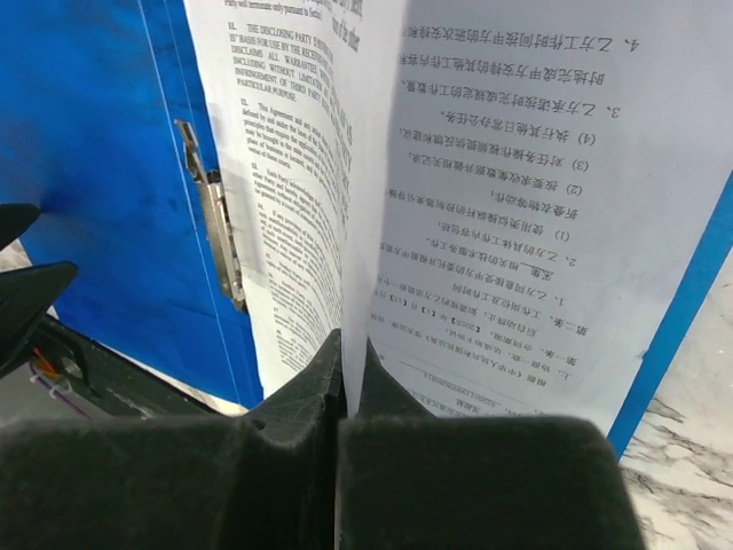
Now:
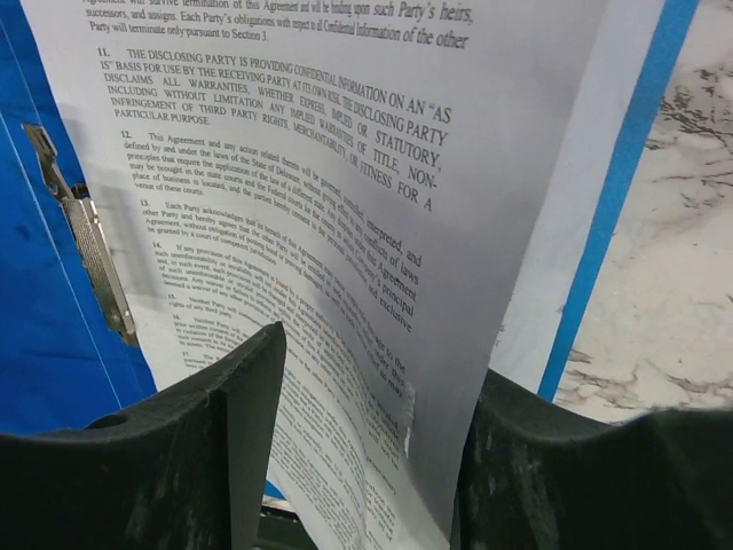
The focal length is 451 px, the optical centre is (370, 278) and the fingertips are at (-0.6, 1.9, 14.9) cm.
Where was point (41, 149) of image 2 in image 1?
[187, 140]
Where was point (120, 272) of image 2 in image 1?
[238, 247]
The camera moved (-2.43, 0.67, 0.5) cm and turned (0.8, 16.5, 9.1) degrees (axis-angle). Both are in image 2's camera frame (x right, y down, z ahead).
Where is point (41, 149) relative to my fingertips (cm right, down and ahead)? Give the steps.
Match in image 1: (187, 140)
Lens distortion: small
Corrected for the turn = (187, 140) rotated by (-0.8, -16.5, -9.1) degrees = (-13, 169)
Disparity in x = -13 − 41 = -54 px
Pixels from centre = -13 − 370 = -383 px
Depth = (focal length × move right − pixels from centre × move ahead) / disparity = (451 × (-2.43) − (-383) × 0.5) / (-54) = (-1095.93 − (-191.5)) / (-54) = -904.43 / (-54) = 16.7 cm
Right of the camera ≈ -12.4 cm
Down from the camera ≈ -4.9 cm
From the fingertips = (right, down, depth) − fingertips = (-12.4, -4.9, 16.7) − (-0.6, 1.9, 14.9) = (-11.8, -6.8, 1.8) cm
Is that point where the fingertips would close? no
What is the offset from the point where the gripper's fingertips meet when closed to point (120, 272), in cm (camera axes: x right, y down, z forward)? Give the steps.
Match in image 1: (238, 247)
Lens distortion: small
Corrected for the turn = (238, 247) rotated by (-0.8, -16.5, -9.1) degrees = (76, 285)
Disparity in x = 76 − 120 = -44 px
Pixels from centre = 76 − 370 = -294 px
Depth = (focal length × move right − pixels from centre × move ahead) / disparity = (451 × (-2.43) − (-294) × 0.5) / (-44) = (-1095.93 − (-147)) / (-44) = -948.93 / (-44) = 21.6 cm
Right of the camera ≈ -12.1 cm
Down from the camera ≈ -0.3 cm
From the fingertips = (right, down, depth) − fingertips = (-12.1, -0.3, 21.6) − (-0.6, 1.9, 14.9) = (-11.5, -2.2, 6.7) cm
Is that point where the fingertips would close? no
